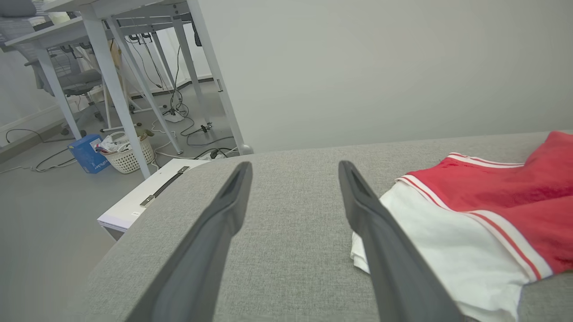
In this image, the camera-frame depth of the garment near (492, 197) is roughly 20.5 cm.
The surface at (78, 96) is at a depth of 199.4 cm.
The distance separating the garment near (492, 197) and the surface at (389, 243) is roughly 22.0 cm.
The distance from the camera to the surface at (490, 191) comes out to 20.7 cm.
